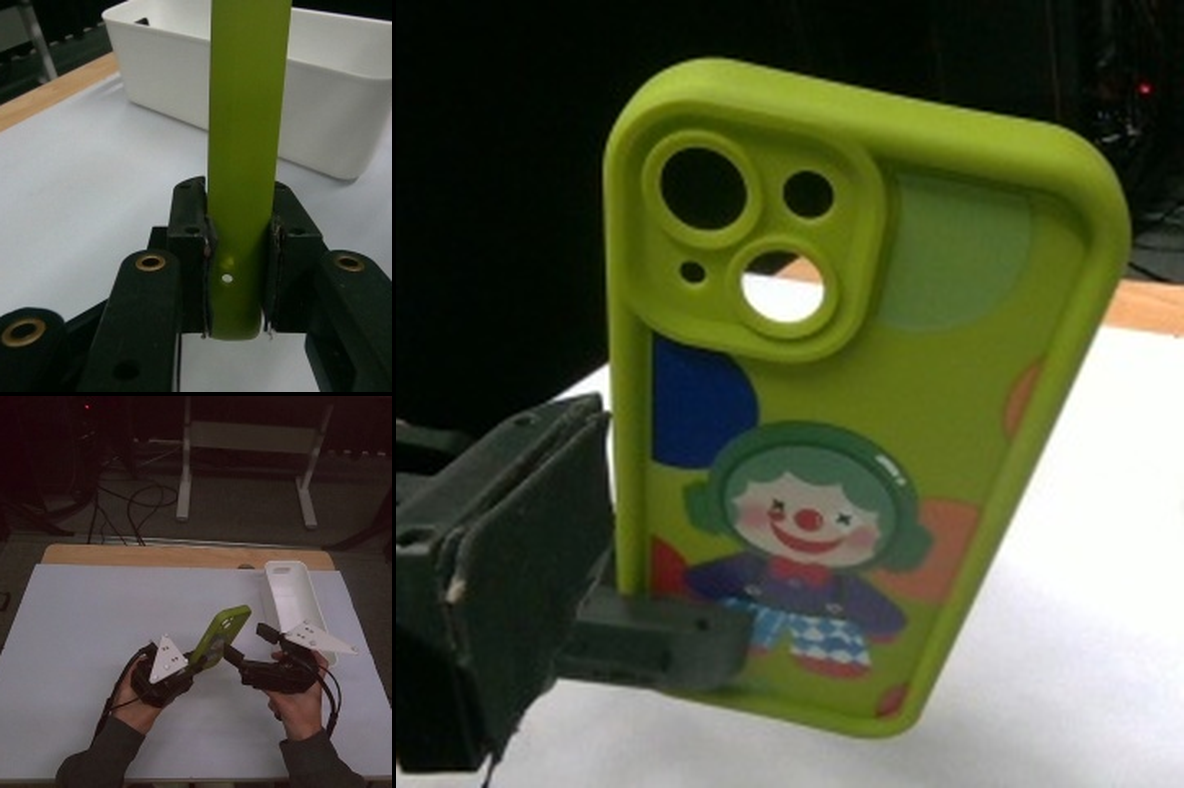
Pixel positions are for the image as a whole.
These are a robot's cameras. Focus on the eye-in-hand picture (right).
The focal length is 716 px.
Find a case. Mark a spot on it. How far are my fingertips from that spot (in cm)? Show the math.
Where the fingertips would meet: pixel (888, 433), depth ≈ 11.2 cm
Case: pixel (860, 408), depth ≈ 11.9 cm
Forward = object depth - fingertip depth = 11.9 - 11.2 = 0.7 cm
Right of the fingertips ≈ -0.4 cm
Down from the fingertips ≈ -0.4 cm
Straight-line distance = √(forward² + right² + down²) = √(0.7² + (-0.4)² + (-0.4)²) = 0.9 cm
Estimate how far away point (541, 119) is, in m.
1.131
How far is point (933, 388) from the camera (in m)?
0.114
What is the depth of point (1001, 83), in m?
1.459
